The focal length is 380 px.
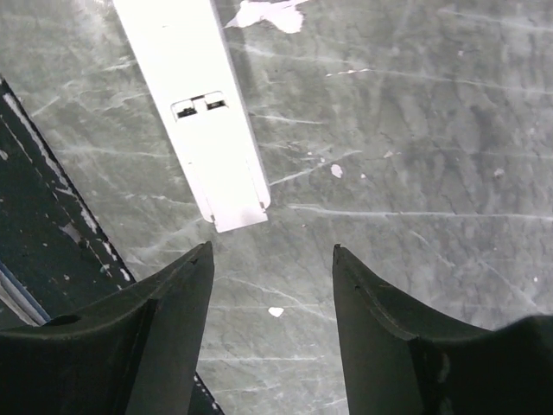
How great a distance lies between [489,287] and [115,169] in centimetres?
25.1

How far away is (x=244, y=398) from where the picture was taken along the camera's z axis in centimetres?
29.6

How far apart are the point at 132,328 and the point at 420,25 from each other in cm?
17.2

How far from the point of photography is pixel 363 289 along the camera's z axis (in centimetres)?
9.5

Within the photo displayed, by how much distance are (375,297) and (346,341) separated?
0.029 meters

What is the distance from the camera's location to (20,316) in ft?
0.753

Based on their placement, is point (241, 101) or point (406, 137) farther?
point (406, 137)

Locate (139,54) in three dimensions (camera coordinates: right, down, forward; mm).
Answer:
(-54, -60, 148)

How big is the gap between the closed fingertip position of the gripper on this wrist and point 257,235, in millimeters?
71

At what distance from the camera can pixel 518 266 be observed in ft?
0.814

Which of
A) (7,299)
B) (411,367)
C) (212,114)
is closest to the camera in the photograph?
(411,367)

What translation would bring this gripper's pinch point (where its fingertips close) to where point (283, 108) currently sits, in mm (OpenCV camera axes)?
(6, -66, 34)

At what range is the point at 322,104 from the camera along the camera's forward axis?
7.25 inches

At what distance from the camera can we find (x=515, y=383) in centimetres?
3.5

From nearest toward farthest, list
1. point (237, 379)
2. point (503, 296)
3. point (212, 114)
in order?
1. point (212, 114)
2. point (503, 296)
3. point (237, 379)

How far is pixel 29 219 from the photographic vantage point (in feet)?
0.667

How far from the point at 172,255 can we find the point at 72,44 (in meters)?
0.119

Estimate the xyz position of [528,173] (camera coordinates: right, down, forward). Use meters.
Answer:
(0.146, -0.020, 0.212)

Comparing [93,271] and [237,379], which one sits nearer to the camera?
[93,271]

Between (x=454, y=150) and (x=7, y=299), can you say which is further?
(x=7, y=299)

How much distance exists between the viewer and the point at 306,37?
0.552 ft

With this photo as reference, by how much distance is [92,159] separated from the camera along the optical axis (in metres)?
0.190

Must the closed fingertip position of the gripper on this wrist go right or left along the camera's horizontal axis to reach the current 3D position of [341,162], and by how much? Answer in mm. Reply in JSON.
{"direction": "right", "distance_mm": 37}

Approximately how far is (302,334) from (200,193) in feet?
0.456

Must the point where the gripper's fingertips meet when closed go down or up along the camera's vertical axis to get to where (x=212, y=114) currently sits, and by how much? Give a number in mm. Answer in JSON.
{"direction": "up", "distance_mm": 58}

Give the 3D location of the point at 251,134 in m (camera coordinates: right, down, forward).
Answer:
(-0.011, -0.033, 0.170)

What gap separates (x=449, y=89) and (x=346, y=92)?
53mm
